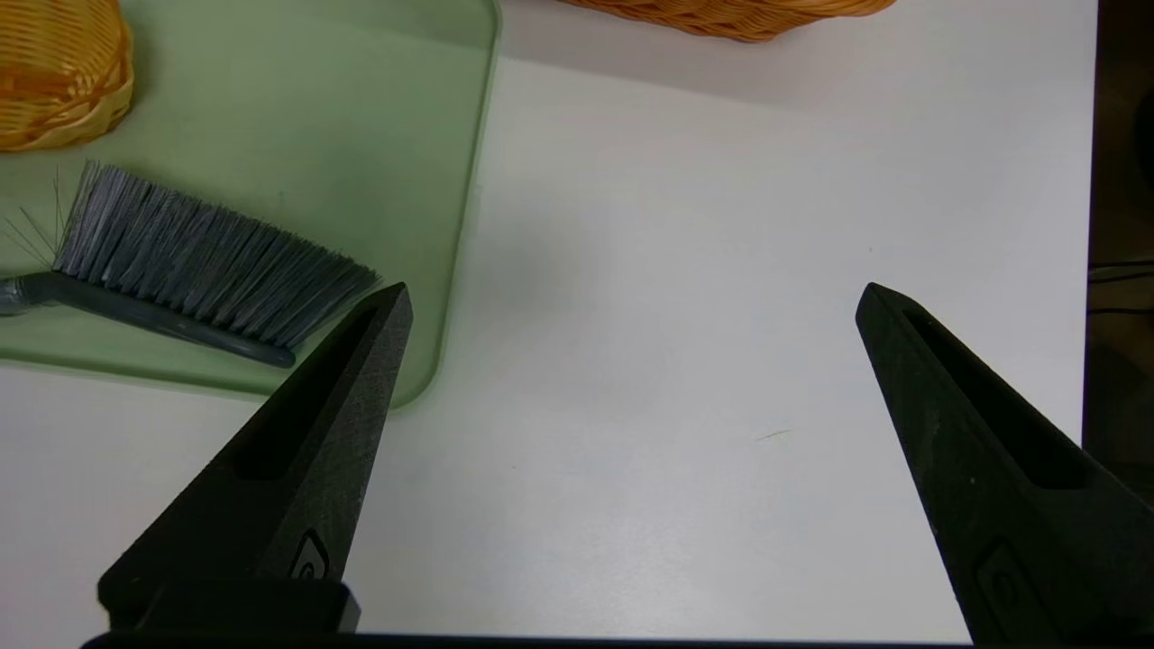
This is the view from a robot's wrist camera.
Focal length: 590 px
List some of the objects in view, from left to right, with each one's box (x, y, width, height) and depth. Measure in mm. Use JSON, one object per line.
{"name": "green tray", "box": [0, 0, 499, 405], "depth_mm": 343}
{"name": "wicker basket", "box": [0, 0, 133, 151], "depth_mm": 295}
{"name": "gray brush", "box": [0, 162, 378, 206], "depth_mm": 283}

